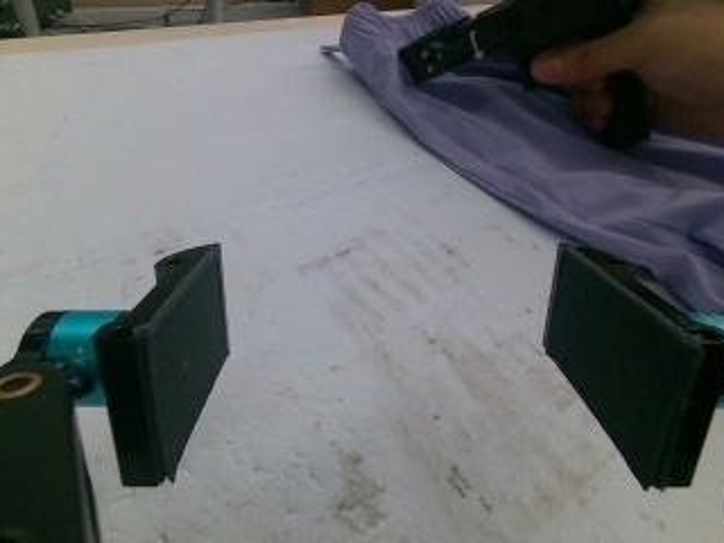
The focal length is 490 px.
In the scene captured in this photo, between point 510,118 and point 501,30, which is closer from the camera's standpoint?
point 501,30

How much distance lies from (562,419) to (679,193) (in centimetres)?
14.6

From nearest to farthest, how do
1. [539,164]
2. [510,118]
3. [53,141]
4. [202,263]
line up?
[202,263], [53,141], [539,164], [510,118]

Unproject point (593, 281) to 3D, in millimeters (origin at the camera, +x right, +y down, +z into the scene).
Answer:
(44, 2, 94)

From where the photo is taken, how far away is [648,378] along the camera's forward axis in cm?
8.0

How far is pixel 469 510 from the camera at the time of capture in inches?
5.57

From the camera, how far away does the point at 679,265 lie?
0.218 metres

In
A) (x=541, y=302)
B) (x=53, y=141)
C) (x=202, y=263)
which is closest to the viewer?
(x=202, y=263)

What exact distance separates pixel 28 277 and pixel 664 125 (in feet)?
1.092

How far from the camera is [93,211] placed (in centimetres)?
20.4

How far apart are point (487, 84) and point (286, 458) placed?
0.257 metres

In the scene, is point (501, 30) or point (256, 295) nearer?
point (256, 295)

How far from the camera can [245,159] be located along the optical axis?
9.92 inches

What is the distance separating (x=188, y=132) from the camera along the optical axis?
0.261 metres

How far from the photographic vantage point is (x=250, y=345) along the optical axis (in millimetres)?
170

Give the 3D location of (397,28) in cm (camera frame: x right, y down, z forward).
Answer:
(2.2, -15.8, 31.8)

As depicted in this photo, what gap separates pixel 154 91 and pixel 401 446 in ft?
0.823

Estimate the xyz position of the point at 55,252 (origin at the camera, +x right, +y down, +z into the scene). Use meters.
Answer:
(-0.119, -0.007, 0.185)

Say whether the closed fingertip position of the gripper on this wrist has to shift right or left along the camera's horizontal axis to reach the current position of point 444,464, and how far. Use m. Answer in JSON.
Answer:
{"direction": "right", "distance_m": 0.020}

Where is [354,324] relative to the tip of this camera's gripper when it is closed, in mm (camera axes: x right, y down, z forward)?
(-9, 12, 70)

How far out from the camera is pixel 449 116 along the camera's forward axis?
291mm

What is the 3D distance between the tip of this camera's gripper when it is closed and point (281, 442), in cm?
6.2

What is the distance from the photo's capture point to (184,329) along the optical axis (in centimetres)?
8.4

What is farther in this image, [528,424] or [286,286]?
[286,286]

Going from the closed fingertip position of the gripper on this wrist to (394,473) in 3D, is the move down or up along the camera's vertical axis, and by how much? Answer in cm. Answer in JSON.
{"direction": "down", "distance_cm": 5.3}

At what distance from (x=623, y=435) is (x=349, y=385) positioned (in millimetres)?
93

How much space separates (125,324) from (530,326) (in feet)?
0.536
